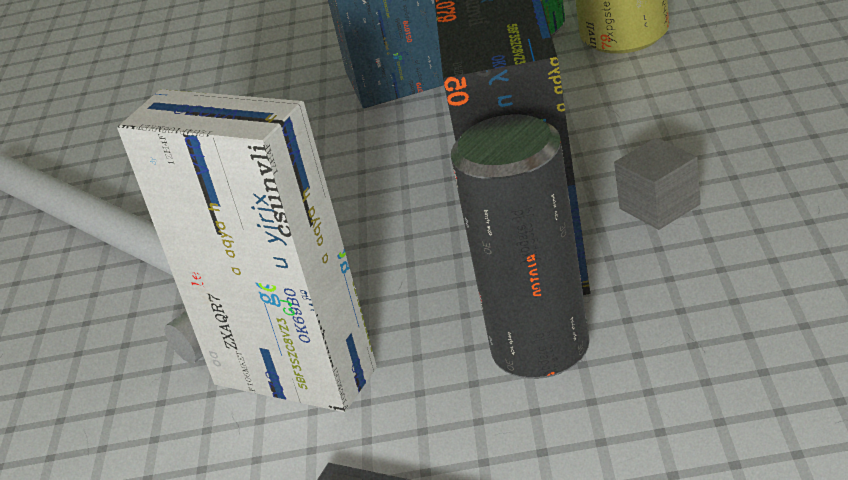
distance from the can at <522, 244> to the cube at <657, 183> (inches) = 6.1
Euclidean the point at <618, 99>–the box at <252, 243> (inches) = 13.9
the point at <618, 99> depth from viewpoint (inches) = 34.5
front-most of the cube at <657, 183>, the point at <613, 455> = point at <613, 455>
